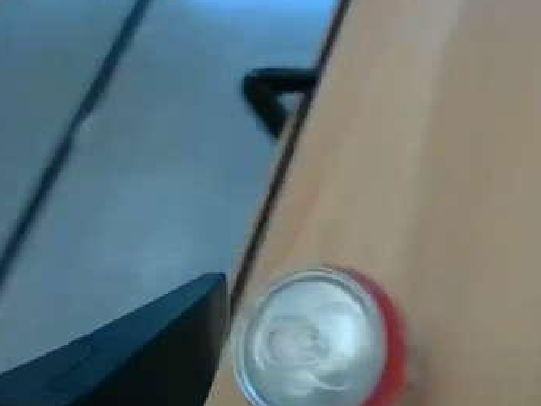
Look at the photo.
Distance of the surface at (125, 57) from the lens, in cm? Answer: 184.4
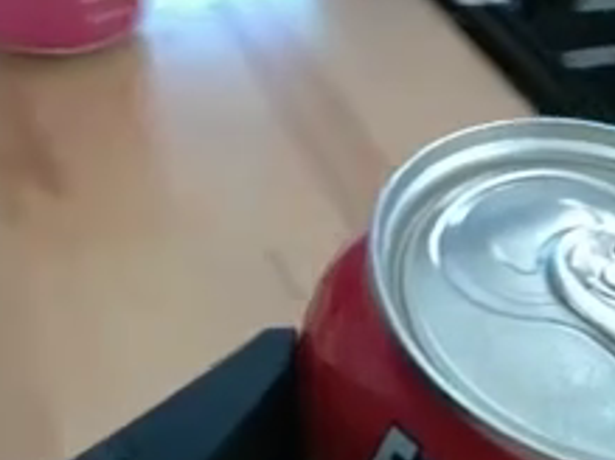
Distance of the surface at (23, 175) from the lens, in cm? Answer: 27.6
